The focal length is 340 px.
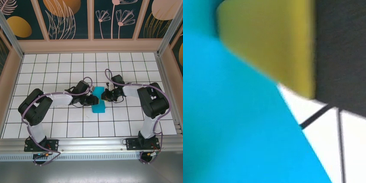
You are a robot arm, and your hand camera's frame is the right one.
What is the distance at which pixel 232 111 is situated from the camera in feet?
0.41

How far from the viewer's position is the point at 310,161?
0.577 ft

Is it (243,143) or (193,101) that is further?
(243,143)

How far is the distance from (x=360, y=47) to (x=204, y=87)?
53 mm

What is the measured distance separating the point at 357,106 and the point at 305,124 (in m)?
0.07

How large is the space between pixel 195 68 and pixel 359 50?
0.05 metres

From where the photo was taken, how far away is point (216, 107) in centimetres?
12.0

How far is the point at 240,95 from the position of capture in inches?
5.05

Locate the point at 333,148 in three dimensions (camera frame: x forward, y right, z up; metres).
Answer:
(0.194, 0.032, -0.031)

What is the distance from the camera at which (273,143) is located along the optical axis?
149mm

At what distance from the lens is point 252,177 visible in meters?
0.14

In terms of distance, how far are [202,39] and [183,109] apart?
0.02m

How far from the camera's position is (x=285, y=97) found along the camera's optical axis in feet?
0.50

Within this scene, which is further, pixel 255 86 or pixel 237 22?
pixel 255 86

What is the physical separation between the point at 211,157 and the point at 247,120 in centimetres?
2.1

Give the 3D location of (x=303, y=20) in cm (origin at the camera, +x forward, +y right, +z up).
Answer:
(8.7, 0.7, 1.8)

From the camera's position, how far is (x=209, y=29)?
11.2 centimetres

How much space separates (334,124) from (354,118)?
22 millimetres

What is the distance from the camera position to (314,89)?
9.4cm

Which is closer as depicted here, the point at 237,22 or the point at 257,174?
the point at 237,22

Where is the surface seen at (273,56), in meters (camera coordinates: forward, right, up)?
(0.097, 0.000, 0.010)
